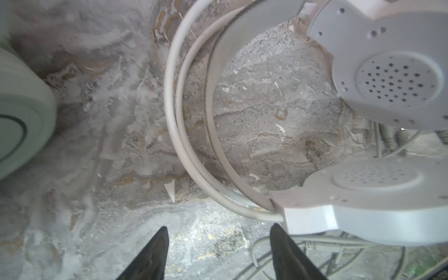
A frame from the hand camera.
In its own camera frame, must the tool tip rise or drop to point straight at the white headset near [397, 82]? Up.
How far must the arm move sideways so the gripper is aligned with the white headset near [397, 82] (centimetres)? Right by 14.1 cm.
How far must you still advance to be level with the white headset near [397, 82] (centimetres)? 6.7 cm.
